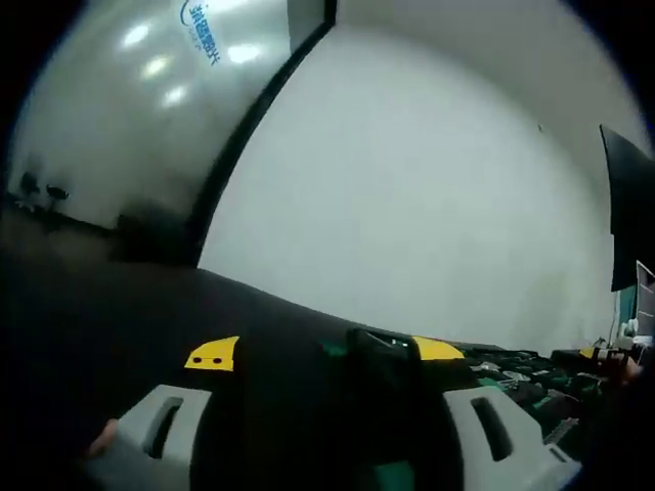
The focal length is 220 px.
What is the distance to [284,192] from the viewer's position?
2.209ft

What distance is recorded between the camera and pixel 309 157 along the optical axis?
690mm

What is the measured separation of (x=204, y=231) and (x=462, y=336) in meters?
0.99

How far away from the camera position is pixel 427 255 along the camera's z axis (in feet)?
2.22

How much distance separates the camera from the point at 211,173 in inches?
24.36

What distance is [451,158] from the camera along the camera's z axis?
28.50 inches

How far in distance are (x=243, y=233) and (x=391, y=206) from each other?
1.604ft

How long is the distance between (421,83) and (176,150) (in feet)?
3.46

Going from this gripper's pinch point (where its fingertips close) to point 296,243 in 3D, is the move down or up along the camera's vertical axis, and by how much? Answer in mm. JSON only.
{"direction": "up", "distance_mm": 55}

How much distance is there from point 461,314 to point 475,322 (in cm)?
9.1

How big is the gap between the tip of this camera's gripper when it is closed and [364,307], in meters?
0.56

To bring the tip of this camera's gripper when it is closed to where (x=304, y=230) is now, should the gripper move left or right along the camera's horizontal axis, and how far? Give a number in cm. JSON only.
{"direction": "left", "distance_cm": 8.2}

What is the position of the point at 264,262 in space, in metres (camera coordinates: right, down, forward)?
(-0.208, 0.052, 0.648)

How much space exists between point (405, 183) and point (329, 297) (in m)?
0.46

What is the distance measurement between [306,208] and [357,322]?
39.3 cm

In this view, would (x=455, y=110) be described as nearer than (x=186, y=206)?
No

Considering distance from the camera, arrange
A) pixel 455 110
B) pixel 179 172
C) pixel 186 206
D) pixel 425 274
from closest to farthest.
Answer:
pixel 179 172, pixel 186 206, pixel 425 274, pixel 455 110

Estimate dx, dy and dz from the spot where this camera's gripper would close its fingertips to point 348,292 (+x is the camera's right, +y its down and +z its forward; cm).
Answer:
(5.3, 9.2, 52.8)

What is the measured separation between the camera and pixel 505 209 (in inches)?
28.26

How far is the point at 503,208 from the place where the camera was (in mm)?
718

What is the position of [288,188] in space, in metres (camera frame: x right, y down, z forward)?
(-0.141, -0.183, 0.675)

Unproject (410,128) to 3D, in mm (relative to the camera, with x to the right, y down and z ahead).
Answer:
(312, -462, 727)

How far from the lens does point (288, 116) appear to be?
2.312 feet

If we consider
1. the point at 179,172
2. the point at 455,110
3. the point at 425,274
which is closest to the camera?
the point at 179,172

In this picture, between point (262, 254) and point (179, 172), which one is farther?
point (262, 254)

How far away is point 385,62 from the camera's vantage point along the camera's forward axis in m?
0.77
